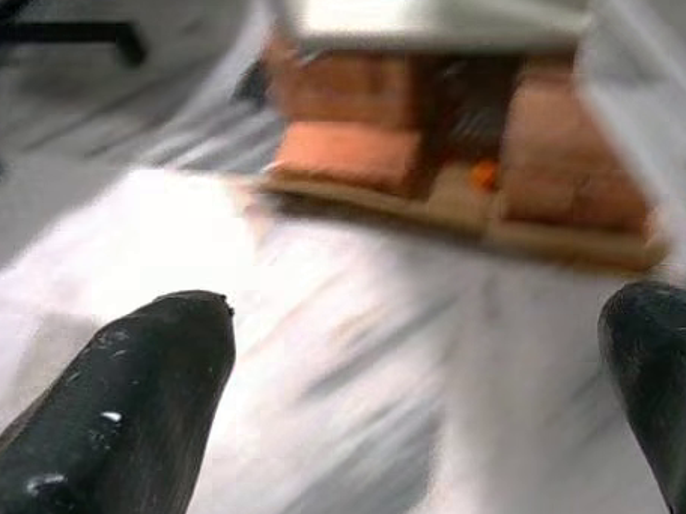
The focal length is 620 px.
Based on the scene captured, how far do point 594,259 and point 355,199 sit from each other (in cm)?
34.6

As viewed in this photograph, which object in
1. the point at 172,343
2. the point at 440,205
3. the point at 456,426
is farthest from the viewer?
the point at 440,205

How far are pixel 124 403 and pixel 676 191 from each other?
0.542 metres

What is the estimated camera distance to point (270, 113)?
1056 mm

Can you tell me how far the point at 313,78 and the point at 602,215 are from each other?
440 millimetres

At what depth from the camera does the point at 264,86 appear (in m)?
1.089

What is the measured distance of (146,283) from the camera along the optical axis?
93.9 cm

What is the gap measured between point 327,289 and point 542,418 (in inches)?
13.58

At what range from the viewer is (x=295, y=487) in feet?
2.463

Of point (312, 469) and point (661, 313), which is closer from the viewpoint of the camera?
point (661, 313)

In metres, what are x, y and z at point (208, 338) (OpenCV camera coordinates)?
(-0.019, 0.012, 0.090)

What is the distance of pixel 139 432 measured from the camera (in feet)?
0.213

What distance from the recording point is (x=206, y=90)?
1.112m

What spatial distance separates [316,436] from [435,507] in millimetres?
175

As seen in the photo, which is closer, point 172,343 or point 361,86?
point 172,343

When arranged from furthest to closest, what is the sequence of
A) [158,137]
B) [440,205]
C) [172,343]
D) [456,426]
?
[158,137], [440,205], [456,426], [172,343]

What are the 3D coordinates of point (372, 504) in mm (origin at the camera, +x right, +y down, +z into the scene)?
(36, 300, 721)

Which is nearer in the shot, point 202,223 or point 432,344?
point 432,344

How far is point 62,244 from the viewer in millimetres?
1005

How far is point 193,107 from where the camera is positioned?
109.8 centimetres

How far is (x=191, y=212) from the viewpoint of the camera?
0.987 meters

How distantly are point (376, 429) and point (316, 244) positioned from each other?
0.967 feet

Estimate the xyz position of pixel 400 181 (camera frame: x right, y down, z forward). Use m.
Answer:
(0.084, -0.109, 0.872)
